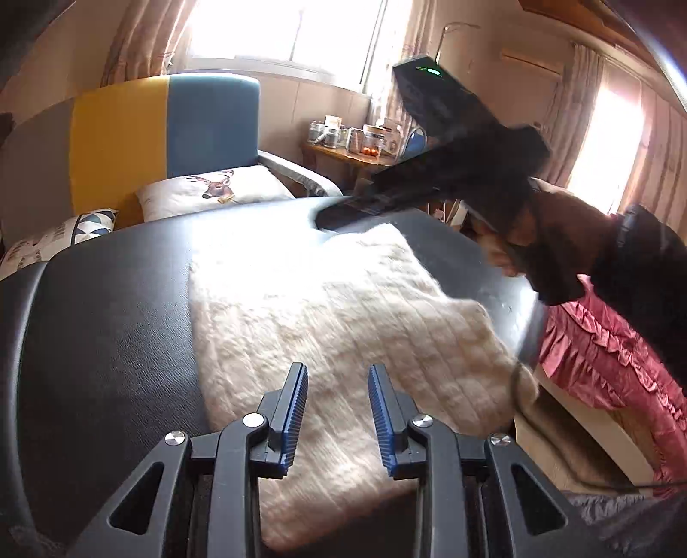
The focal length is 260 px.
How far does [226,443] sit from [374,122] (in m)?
1.783

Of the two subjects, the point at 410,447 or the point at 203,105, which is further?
the point at 203,105

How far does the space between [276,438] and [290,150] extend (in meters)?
1.499

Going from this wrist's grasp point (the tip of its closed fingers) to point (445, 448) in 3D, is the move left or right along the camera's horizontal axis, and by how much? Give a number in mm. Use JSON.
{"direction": "right", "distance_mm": 31}

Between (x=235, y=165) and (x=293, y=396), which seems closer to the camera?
(x=293, y=396)

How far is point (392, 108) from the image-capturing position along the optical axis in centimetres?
129.0

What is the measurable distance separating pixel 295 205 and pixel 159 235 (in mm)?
300

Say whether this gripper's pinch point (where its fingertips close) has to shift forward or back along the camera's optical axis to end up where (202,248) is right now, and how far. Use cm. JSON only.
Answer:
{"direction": "forward", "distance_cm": 23.7}

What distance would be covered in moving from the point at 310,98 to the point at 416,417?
1.586 meters

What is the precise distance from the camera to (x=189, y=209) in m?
0.644

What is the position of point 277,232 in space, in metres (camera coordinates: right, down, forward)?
(-0.109, -0.112, 0.447)

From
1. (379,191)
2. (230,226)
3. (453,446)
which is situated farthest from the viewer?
(230,226)

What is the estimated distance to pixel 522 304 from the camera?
0.448m

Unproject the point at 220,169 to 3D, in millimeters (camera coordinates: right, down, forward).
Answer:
(-452, -482, 844)

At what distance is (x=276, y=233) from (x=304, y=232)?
5.2 centimetres

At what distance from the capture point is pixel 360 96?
133.7 centimetres

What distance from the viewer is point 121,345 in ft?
0.681

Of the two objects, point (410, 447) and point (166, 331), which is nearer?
point (410, 447)

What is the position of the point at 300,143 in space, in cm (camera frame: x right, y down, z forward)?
(-21.6, -86.0, 129.4)

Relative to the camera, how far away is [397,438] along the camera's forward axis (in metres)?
0.072

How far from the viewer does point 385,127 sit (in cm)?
131.8

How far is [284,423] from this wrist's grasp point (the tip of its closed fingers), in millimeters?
56

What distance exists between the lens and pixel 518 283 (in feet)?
1.708

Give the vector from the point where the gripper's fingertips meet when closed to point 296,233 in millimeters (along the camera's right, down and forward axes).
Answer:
(-75, -147, 328)

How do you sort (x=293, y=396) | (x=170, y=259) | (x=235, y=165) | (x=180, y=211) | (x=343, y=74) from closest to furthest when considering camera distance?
1. (x=293, y=396)
2. (x=170, y=259)
3. (x=180, y=211)
4. (x=235, y=165)
5. (x=343, y=74)

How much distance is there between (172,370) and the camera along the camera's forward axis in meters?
0.210

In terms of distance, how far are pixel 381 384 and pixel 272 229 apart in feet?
1.337
